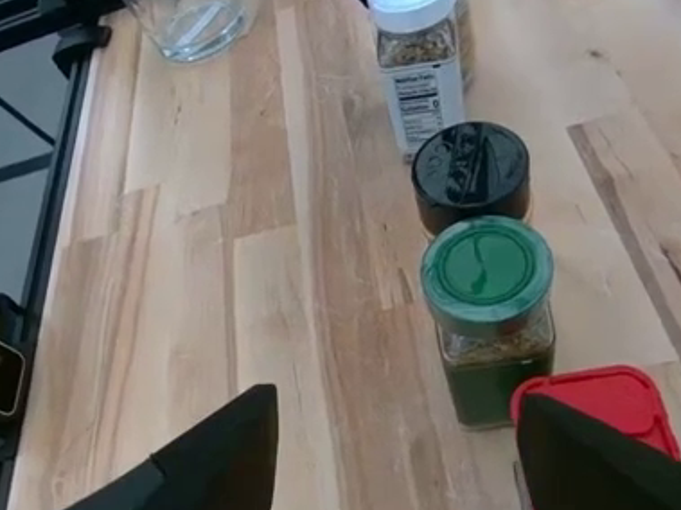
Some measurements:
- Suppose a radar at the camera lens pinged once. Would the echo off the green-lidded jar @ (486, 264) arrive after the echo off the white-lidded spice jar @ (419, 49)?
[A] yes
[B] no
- B
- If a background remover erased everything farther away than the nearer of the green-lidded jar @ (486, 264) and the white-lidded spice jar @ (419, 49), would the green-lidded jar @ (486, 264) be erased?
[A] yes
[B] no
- B
